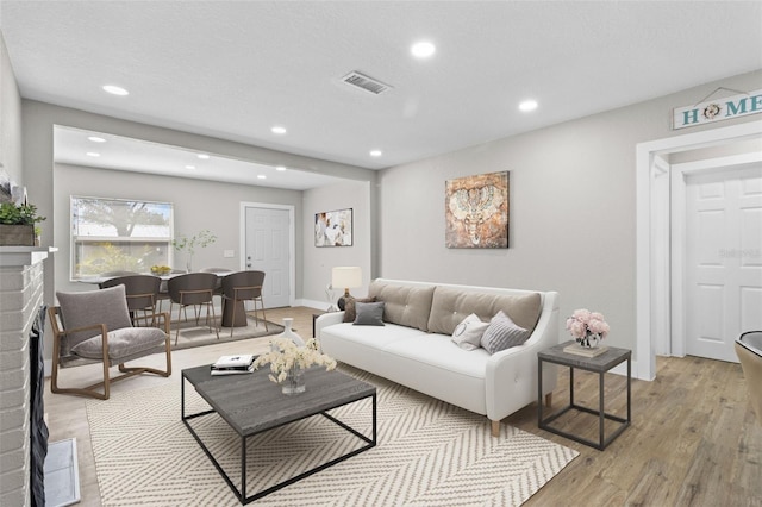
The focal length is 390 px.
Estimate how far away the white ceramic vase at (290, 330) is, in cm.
271.7
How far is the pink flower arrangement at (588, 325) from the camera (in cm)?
248.0
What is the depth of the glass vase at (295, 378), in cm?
221.9
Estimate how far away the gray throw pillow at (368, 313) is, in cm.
380.5
